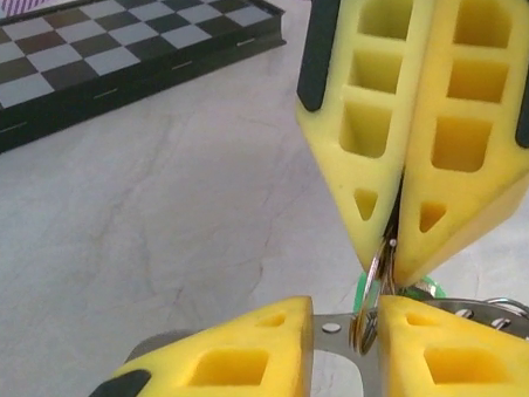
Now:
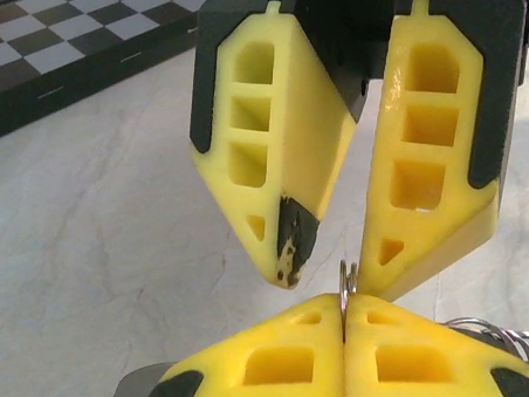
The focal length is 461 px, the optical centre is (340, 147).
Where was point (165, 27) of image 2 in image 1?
[216, 39]
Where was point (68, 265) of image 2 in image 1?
[112, 259]
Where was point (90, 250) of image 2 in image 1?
[133, 246]
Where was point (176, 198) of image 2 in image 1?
[217, 203]
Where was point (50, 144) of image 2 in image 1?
[101, 142]
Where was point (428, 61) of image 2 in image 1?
moved
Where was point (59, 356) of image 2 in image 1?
[98, 346]
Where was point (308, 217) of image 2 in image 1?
moved
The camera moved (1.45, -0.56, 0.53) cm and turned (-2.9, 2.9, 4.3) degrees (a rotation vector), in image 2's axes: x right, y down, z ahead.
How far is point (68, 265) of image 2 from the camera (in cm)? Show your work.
Same point in image 1: (112, 259)
Lens distortion: small
Corrected for the turn = (112, 259) rotated by (2.9, -2.9, -4.3) degrees = (94, 255)
Shift in x = 94 − 68 = 26 px
Pixels from centre = 94 − 340 = -246 px
Depth = (focal length × move right − pixels from centre × move ahead) ÷ shift = (461 × 1.45 − (-246) × 0.53) ÷ 26 = (668.45 − (-130.38)) ÷ 26 = 798.83 ÷ 26 = 30.7 cm
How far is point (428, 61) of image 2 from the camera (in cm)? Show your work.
Same point in image 1: it moved, so can't triangulate
Depth by eye ≈ 9.6 cm
